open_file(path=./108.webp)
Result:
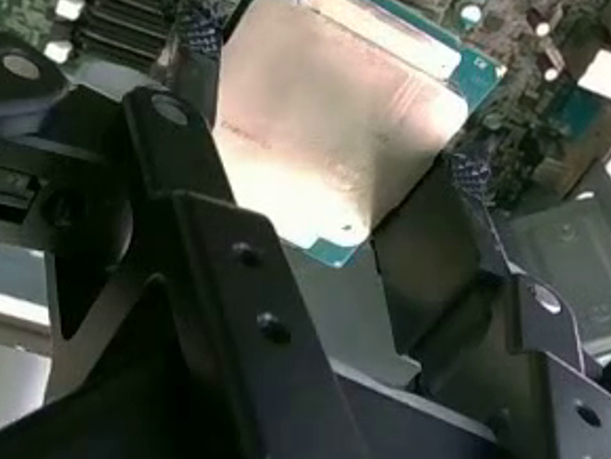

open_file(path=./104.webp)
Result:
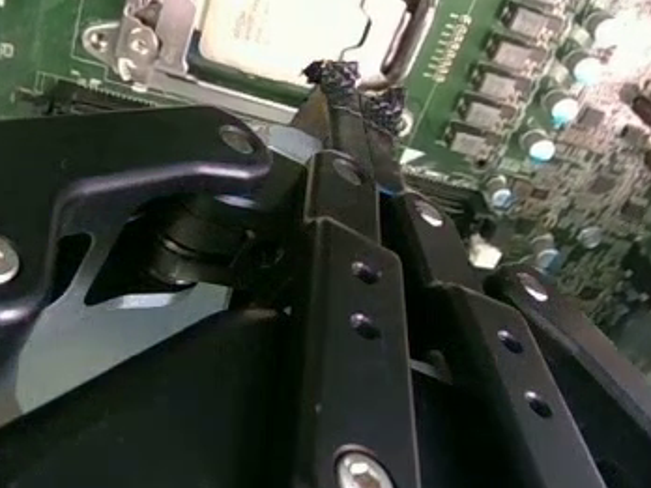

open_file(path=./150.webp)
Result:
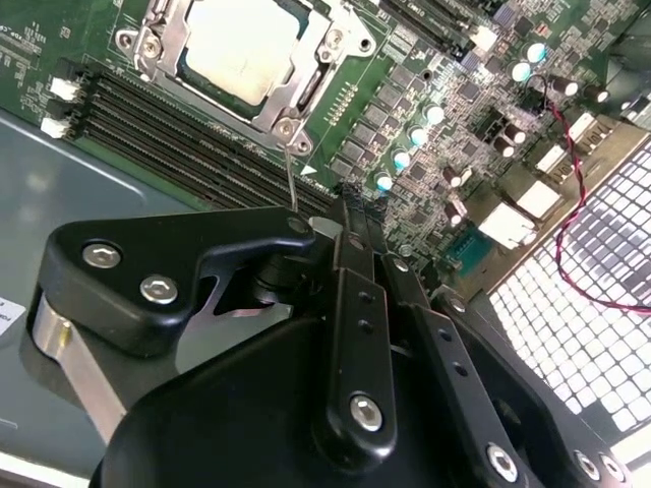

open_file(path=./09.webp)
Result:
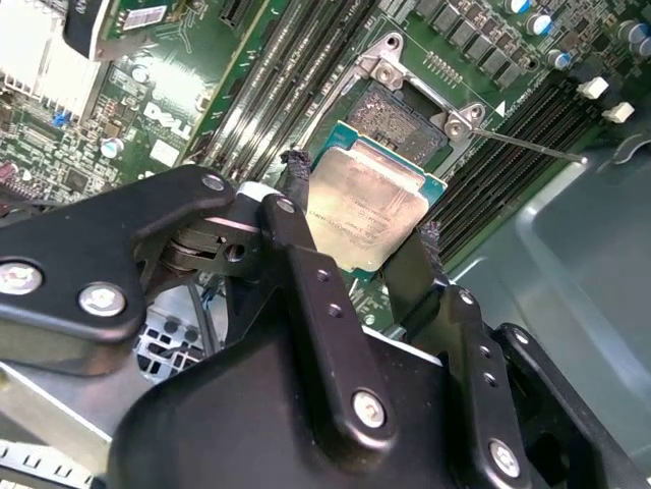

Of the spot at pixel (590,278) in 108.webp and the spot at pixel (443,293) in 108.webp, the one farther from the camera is the spot at pixel (590,278) in 108.webp.
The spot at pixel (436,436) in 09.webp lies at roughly 7.3 centimetres from the camera.
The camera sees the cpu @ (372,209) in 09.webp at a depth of 14.3 centimetres.
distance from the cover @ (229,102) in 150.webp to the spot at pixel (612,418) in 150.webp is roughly 19.5 centimetres
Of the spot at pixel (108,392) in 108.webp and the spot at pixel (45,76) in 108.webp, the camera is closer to the spot at pixel (108,392) in 108.webp.
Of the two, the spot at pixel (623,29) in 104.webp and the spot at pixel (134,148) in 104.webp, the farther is the spot at pixel (623,29) in 104.webp.
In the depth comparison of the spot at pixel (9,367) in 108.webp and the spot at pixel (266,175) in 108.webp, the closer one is the spot at pixel (266,175) in 108.webp.
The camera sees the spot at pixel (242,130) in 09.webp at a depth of 21.0 centimetres.
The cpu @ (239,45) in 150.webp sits 17.6 centimetres from the camera.
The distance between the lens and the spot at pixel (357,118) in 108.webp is 14.4 centimetres.
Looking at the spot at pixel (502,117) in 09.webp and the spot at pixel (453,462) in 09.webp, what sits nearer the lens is the spot at pixel (453,462) in 09.webp.
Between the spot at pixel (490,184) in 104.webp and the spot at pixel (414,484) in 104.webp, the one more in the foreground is the spot at pixel (414,484) in 104.webp.
